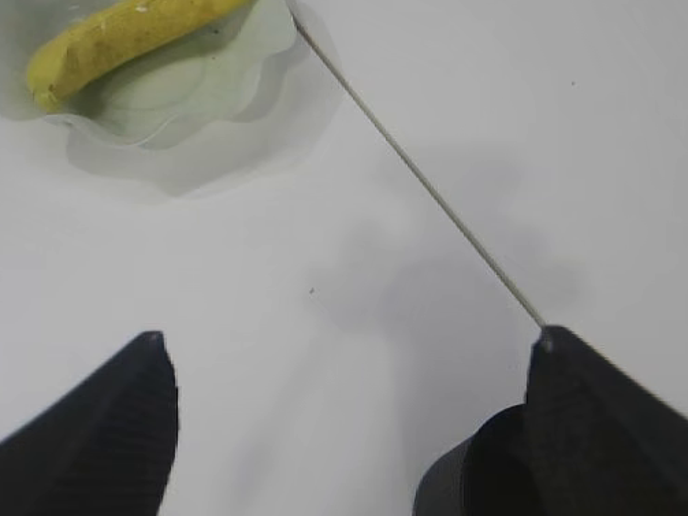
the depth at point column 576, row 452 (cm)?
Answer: 10.0 cm, roughly.
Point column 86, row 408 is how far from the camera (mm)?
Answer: The camera is 92 mm from point column 86, row 408.
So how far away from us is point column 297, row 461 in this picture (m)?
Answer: Estimated at 0.394 m.
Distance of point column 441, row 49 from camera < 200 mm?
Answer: Nope
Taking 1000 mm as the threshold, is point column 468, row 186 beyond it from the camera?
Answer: Nope
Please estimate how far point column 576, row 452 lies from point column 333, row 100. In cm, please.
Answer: Straight line: 44.0 cm.
